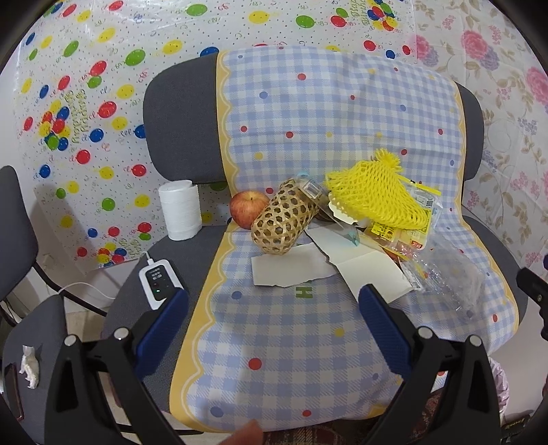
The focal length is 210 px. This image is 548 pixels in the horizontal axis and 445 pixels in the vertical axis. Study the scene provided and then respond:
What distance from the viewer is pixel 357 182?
0.952 ft

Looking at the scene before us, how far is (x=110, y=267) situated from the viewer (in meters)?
0.603

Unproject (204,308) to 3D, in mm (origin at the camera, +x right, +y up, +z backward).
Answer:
(-96, -109, -272)

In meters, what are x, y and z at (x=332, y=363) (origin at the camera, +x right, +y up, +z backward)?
(0.065, -0.147, -0.195)

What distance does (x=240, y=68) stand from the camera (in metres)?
0.303

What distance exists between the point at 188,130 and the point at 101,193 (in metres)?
0.353

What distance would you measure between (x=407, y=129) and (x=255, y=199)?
350 mm

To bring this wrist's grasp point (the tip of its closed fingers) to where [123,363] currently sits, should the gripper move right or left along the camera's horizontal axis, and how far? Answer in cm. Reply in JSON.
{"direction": "left", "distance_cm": 5.0}

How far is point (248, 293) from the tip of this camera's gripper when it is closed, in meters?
0.172

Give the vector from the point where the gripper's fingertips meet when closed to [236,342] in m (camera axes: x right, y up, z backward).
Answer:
(-0.044, -0.101, -0.100)

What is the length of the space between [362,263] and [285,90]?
31.3 centimetres

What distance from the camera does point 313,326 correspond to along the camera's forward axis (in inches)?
9.29

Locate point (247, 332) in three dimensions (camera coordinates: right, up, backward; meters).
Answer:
(-0.032, -0.126, -0.241)

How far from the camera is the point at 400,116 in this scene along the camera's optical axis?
32.8 cm

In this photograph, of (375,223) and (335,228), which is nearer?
(375,223)

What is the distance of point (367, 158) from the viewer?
37.1cm

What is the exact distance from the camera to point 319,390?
175mm

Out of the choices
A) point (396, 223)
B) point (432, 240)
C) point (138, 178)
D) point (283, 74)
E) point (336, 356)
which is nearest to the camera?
point (336, 356)

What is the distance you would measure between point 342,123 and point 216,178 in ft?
0.869

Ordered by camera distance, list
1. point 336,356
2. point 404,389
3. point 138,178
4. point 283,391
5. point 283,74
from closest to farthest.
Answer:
point 404,389 → point 283,391 → point 336,356 → point 283,74 → point 138,178

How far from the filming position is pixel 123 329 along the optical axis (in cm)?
6.2

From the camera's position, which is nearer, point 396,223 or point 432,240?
point 396,223

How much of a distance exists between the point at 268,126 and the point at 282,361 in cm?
36.1

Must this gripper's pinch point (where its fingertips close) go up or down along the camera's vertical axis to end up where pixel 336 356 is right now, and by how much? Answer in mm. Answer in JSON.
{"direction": "down", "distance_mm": 106}

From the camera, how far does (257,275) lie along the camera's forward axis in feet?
1.013

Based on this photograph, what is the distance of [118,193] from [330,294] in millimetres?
585

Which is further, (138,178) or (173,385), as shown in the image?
(138,178)
